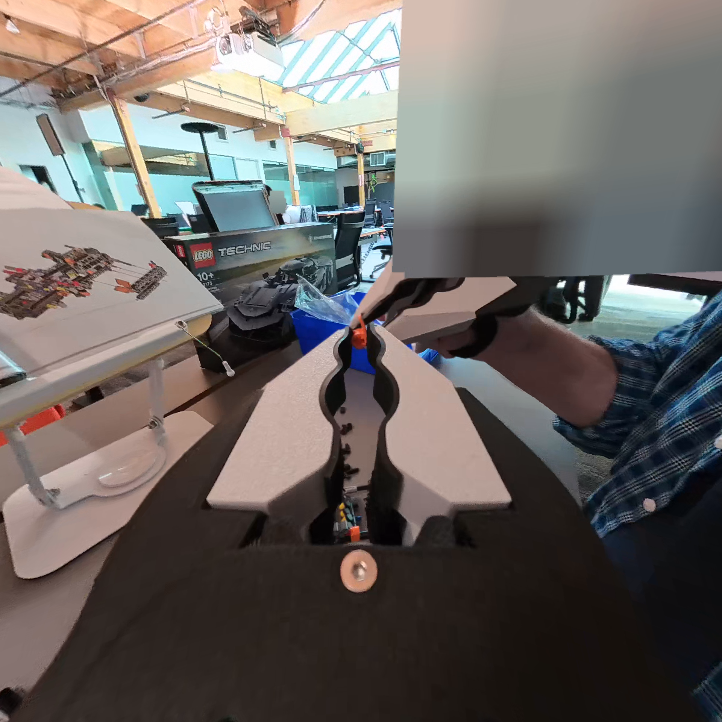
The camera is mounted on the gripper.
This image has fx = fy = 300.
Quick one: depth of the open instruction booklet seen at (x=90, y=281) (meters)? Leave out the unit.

0.345

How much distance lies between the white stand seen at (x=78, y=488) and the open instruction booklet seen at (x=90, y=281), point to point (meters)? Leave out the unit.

0.251

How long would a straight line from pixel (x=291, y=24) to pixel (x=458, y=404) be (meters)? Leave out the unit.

5.495

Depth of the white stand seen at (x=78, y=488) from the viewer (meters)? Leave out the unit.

0.371

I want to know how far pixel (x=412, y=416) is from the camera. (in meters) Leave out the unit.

0.084

